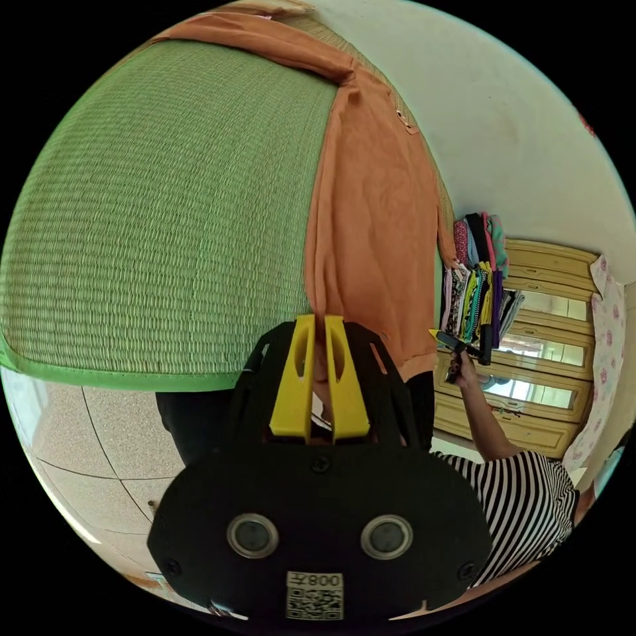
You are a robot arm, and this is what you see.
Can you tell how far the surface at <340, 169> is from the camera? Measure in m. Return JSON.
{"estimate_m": 0.306}
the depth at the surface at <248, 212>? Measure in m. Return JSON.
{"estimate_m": 0.203}
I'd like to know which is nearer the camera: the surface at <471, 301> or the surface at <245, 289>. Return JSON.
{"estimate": "surface at <245, 289>"}
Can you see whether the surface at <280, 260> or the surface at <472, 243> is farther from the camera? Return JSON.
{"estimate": "surface at <472, 243>"}
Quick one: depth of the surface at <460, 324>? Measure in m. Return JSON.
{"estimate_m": 1.061}
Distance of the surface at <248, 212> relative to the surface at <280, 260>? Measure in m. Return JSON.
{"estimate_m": 0.079}
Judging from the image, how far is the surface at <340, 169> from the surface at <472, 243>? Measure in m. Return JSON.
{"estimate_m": 1.791}
